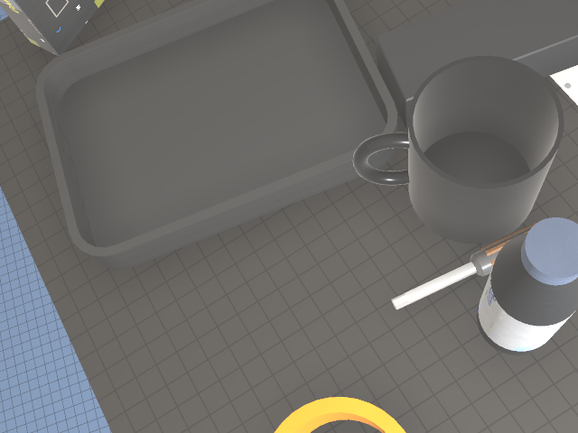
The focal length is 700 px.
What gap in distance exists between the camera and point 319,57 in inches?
22.13

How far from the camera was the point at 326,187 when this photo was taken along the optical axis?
518 mm

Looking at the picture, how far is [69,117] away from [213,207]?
0.567 feet

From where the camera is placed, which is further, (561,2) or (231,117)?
(231,117)

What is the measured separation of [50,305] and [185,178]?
0.966 metres

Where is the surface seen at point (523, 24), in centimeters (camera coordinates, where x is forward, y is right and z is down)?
(49.7, 16.6, -13.6)

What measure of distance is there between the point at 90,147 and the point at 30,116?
0.229 ft

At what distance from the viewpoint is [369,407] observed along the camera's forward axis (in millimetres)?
415

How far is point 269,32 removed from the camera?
57.8 cm

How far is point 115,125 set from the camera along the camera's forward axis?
0.570 m

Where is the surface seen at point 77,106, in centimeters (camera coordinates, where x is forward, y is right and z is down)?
(58.3, -17.8, -9.2)

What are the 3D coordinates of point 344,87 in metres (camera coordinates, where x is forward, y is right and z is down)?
(0.548, 0.044, -0.102)

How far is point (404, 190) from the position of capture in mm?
512

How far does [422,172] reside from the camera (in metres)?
0.429

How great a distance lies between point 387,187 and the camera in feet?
1.691

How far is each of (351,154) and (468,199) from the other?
0.339 ft

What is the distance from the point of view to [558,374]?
450 mm

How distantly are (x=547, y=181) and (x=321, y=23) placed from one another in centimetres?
22.0

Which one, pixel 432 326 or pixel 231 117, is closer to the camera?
pixel 432 326

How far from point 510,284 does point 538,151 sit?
14.3 centimetres
